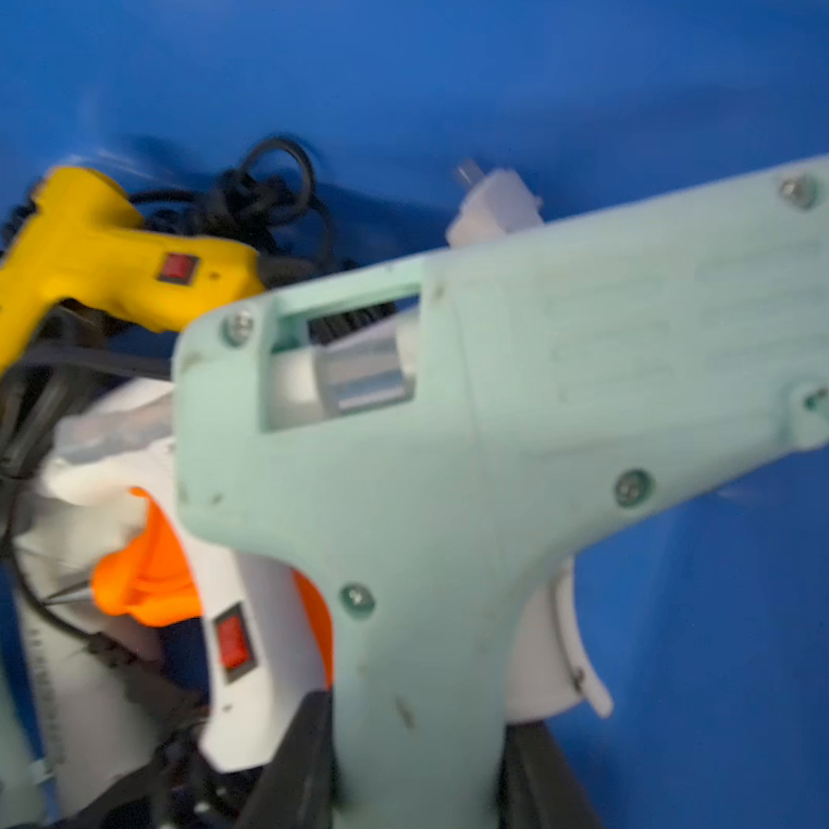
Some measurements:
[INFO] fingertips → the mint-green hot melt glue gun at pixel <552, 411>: 60 mm
